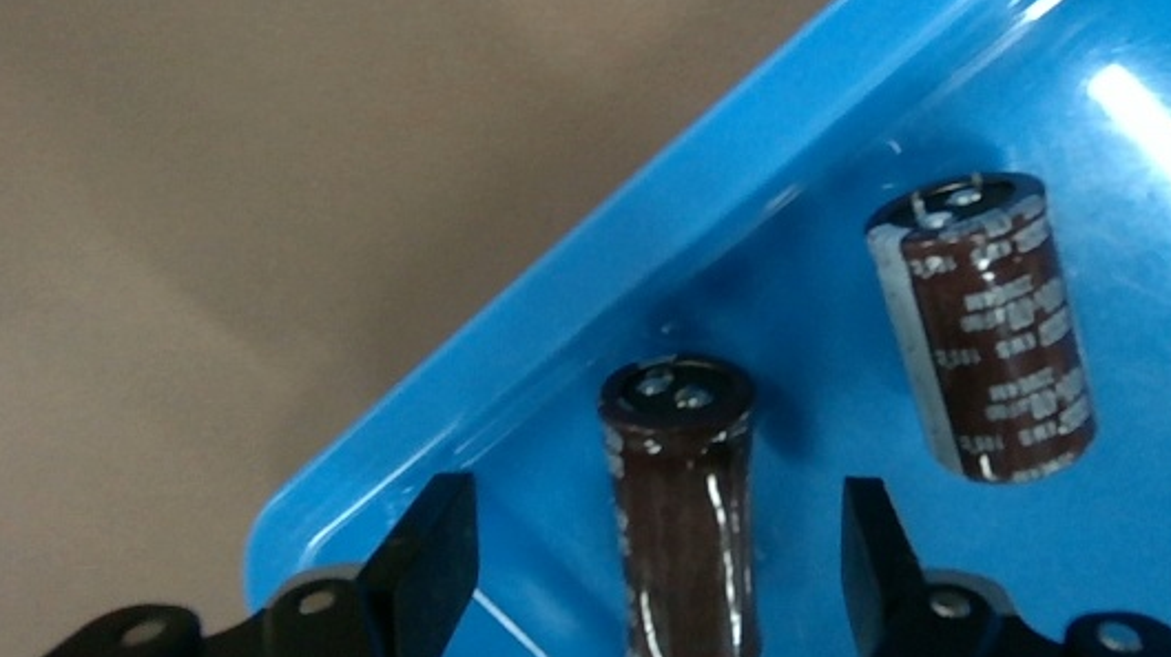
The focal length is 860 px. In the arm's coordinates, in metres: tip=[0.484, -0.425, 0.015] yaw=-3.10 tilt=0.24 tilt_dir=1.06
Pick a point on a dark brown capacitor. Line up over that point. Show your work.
Dark brown capacitor: pixel (676, 412)
Spot straight below the gripper: (657, 541)
Error right in the picture ≈ 0.005 m
Error up in the picture ≈ 0.031 m
Picture right, in the arm's axes = (cos(yaw), sin(yaw)) = (cos(-3.10), sin(-3.10)) = (-0.999, -0.042)
Picture up, in the arm's axes = (-sin(yaw), cos(yaw)) = (0.042, -0.999)
Move = error right · picture right + error up · picture up = 0.005 · (-0.999, -0.042) + 0.031 · (0.042, -0.999) = (-0.004, -0.031) m
Goal = tip + move = (0.484, -0.425) + (-0.004, -0.031) = (0.480, -0.456) m
Distance to move = √((-0.004)² + (-0.031)²) = 0.031 m
Lined up before the move (within 0.02 m)? 0.031 ≥ 0.02, so no
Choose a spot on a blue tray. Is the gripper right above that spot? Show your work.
Blue tray: pixel (1149, 18)
Spot straight below the gripper: (657, 541)
Error right in the picture ≈ 0.084 m
Error up in the picture ≈ 0.097 m
Picture right, in the arm's axes = (cos(yaw), sin(yaw)) = (cos(-3.10), sin(-3.10)) = (-0.999, -0.042)
Picture up, in the arm's axes = (-sin(yaw), cos(yaw)) = (0.042, -0.999)
Move = error right · picture right + error up · picture up = 0.084 · (-0.999, -0.042) + 0.097 · (0.042, -0.999) = (-0.080, -0.100) m
Goal = tip + move = (0.484, -0.425) + (-0.080, -0.100) = (0.404, -0.525) m
Distance to move = √((-0.080)² + (-0.100)²) = 0.128 m
Lined up (within 0.02 m)? 0.128 ≥ 0.02, so no
